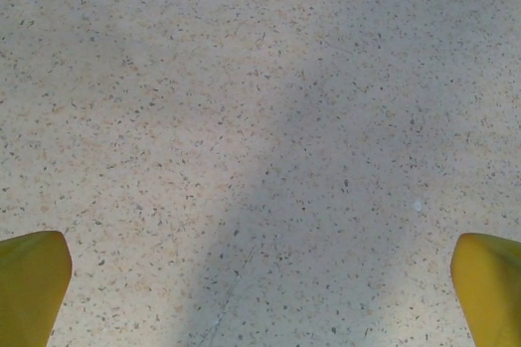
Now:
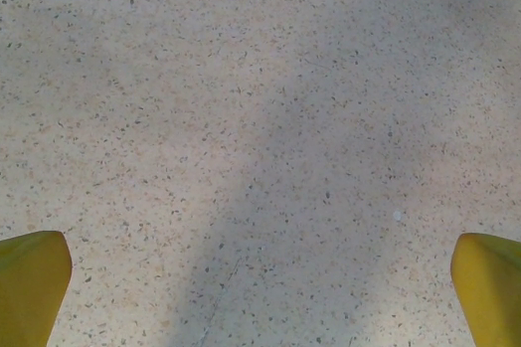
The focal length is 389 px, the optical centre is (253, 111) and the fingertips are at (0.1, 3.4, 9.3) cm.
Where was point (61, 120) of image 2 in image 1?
[74, 101]
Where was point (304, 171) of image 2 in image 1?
[323, 158]
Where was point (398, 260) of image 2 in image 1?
[417, 252]
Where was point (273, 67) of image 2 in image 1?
[293, 49]
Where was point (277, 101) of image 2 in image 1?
[296, 85]
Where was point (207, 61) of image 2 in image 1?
[224, 42]
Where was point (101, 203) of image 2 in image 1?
[115, 186]
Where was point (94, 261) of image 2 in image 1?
[108, 245]
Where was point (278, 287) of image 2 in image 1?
[294, 276]
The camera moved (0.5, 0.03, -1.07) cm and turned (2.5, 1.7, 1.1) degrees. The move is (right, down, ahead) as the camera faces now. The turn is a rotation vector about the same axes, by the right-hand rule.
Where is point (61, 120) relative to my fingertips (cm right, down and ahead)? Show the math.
In image 1: (74, 101)
Lens distortion: small
Without the rotation = (74, 101) rotated by (-2.5, -1.7, -1.1) degrees = (60, 122)
Shift in y = 122 - 120 = 2 px, too small to triangulate
Depth ≈ 28.8 cm
Right of the camera ≈ -14.4 cm
Down from the camera ≈ 0.7 cm
From the fingertips = (right, down, depth) - fingertips = (-14.4, 0.7, 28.8) - (0.1, 3.4, 9.3) = (-14.5, -2.7, 19.5) cm
Between the fingers? no
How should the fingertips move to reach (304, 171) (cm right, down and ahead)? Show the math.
In image 1: (323, 158)
Lens distortion: small
Without the rotation = (323, 158) rotated by (-2.5, -1.7, -1.1) degrees = (313, 174)
Shift in x = 313 - 304 = 9 px, too small to triangulate
Depth ≈ 31.8 cm
Right of the camera = (x - centre x) × depth / focal length = (304 - 253) × 31.8 / 389 = 4.2 cm
Down from the camera = (y - centre y) × depth / focal length = (171 - 111) × 31.8 / 389 = 4.9 cm
From the fingertips = (right, down, depth) - fingertips = (4.2, 4.9, 31.8) - (0.1, 3.4, 9.3) = (4.1, 1.5, 22.5) cm
Between the fingers? no
